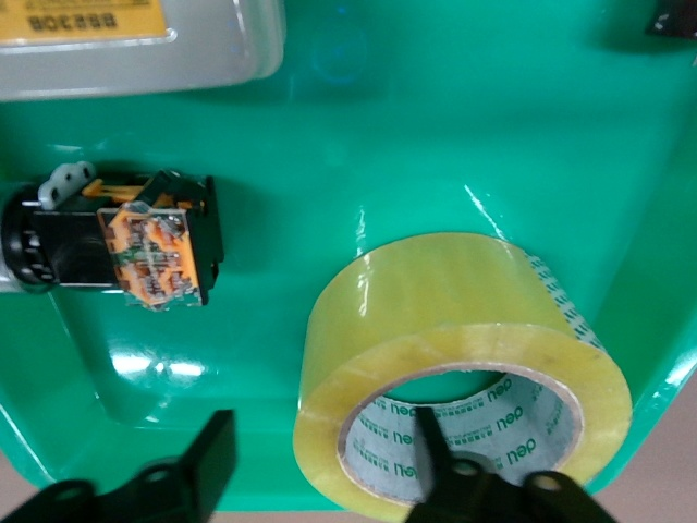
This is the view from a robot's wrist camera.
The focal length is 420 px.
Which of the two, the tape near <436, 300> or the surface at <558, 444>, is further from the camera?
The surface at <558, 444>, I'd say.
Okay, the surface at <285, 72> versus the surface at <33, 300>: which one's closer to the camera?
Pretty sure it's the surface at <285, 72>.
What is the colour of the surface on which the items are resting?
Bright green
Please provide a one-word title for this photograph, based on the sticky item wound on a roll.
Tape
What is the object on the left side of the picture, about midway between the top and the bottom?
It is a black electrical component with a clear-covered section showing orange parts inside.
